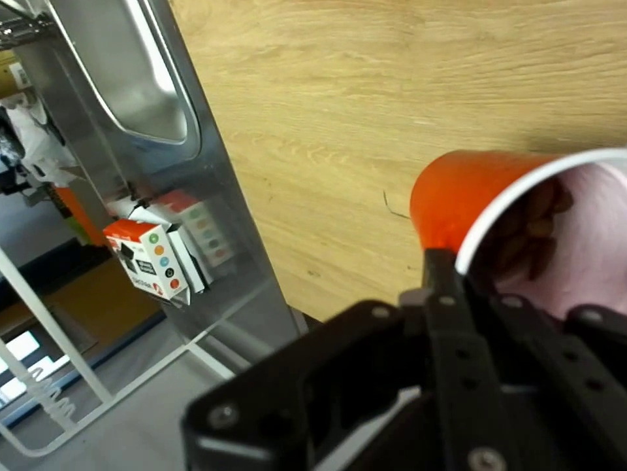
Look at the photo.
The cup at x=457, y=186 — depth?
188 mm
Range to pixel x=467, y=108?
364 mm
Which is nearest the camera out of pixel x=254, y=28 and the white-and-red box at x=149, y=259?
Pixel x=254, y=28
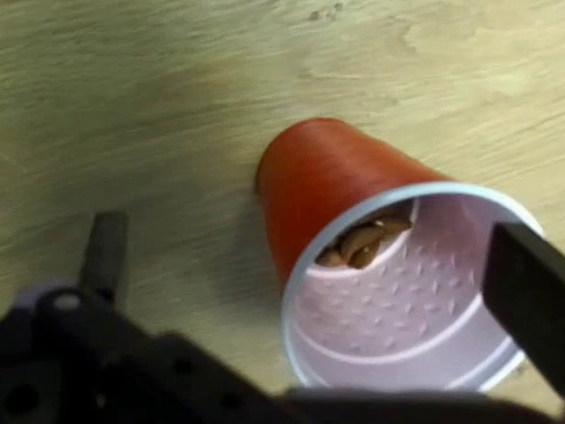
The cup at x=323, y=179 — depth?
266 mm
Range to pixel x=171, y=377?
89 mm
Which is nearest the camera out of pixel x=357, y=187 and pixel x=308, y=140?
Pixel x=357, y=187
